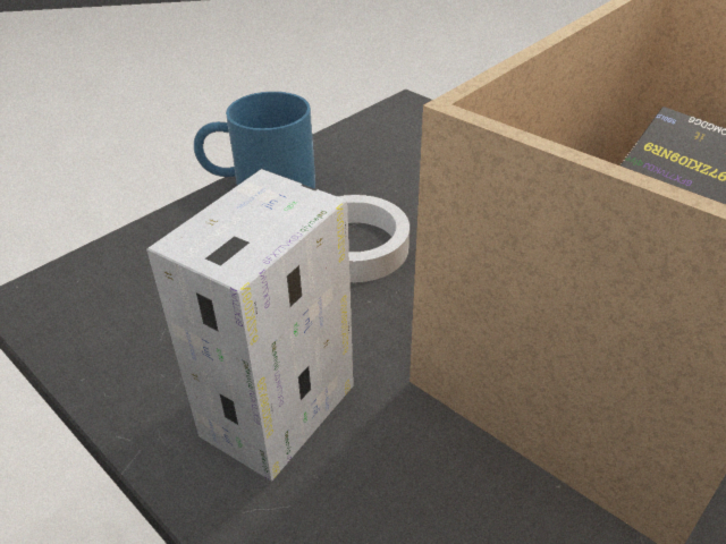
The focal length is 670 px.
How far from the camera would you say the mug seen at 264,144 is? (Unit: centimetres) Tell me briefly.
Looks like 62.2cm.

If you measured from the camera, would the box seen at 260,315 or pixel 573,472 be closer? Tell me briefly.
That's the box seen at 260,315.

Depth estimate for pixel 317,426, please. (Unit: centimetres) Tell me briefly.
Close to 46.2cm.

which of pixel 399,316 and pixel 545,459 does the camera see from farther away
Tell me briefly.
Pixel 399,316 is more distant.

